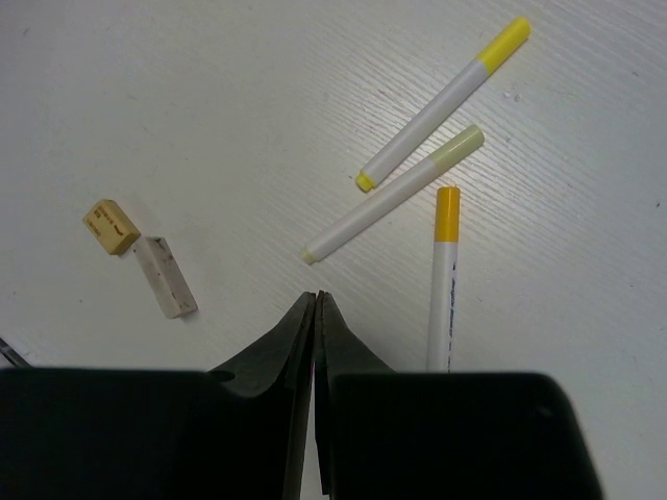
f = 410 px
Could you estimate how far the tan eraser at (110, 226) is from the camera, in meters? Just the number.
0.268
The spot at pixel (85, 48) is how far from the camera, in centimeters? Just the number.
28.4
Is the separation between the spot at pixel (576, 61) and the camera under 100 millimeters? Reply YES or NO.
NO
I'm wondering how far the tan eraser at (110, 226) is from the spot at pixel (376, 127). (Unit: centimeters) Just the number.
18.4
